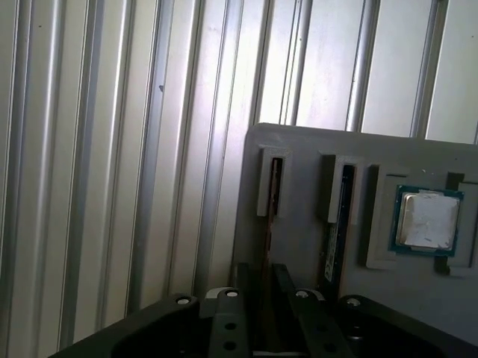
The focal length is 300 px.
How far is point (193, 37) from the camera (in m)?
0.168
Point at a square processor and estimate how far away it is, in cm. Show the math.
Position in the image: (426, 215)
Endpoints: (422, 253), (430, 189)
Size in pixels = √((430 - 422)² + (253 - 189)²) = 64 px
Real size ≈ 3.6 cm
Distance from the camera = focal length × real size / size in pixels = 300 × 3.6 / 64 = 16.9 cm
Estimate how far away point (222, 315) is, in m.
0.100
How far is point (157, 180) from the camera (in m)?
0.173
